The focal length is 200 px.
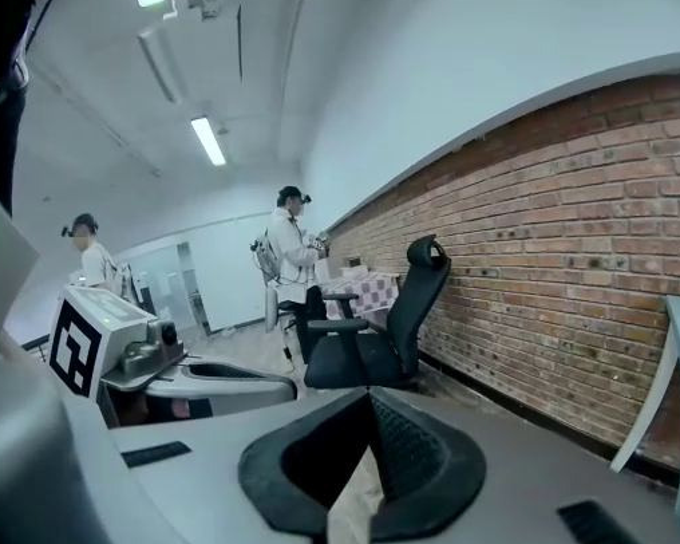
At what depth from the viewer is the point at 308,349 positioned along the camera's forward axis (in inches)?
71.04

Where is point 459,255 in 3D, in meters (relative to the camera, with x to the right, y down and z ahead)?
(0.671, -0.105, 1.016)

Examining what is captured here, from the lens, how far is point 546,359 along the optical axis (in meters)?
0.564

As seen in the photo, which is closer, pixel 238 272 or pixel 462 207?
pixel 462 207

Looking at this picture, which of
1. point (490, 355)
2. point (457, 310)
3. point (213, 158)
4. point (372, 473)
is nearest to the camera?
point (372, 473)

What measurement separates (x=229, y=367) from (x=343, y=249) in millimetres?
2869

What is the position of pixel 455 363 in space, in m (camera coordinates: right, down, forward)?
(0.786, 0.628, 1.154)

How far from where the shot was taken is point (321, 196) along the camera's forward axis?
9.839 feet

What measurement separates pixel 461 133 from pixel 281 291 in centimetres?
160.6

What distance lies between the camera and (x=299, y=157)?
395.8 centimetres

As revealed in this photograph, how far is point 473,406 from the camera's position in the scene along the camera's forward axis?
880 mm

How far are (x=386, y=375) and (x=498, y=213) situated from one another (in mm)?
942

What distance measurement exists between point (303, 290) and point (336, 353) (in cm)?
73.1

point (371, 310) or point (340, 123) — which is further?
point (340, 123)

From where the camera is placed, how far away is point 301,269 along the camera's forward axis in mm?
1669

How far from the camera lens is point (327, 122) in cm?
218.7

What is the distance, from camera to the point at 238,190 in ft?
12.758

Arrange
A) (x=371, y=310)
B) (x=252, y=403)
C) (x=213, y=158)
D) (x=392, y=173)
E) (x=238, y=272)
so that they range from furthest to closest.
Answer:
(x=238, y=272), (x=213, y=158), (x=371, y=310), (x=392, y=173), (x=252, y=403)

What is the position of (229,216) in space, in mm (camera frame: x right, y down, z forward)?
(-2236, -1134, 3870)

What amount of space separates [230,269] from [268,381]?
431.8cm

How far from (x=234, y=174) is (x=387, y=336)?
4352mm

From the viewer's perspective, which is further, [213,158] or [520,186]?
[213,158]

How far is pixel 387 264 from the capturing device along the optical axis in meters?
1.829
